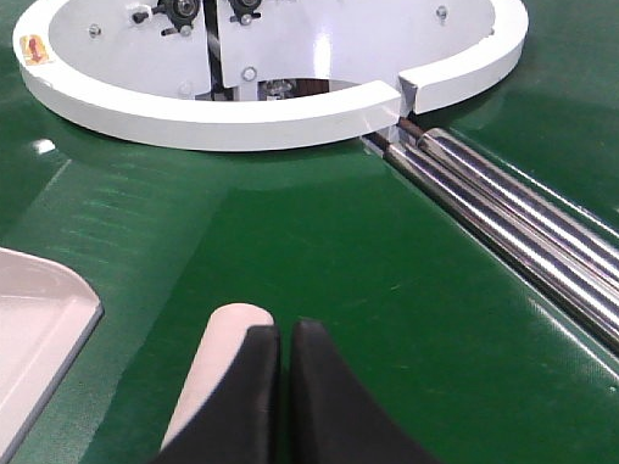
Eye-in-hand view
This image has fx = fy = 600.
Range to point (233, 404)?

89 mm.

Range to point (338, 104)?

572 mm.

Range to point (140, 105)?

566 mm.

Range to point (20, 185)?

528 mm.

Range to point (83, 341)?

396 mm.

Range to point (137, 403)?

360 mm.

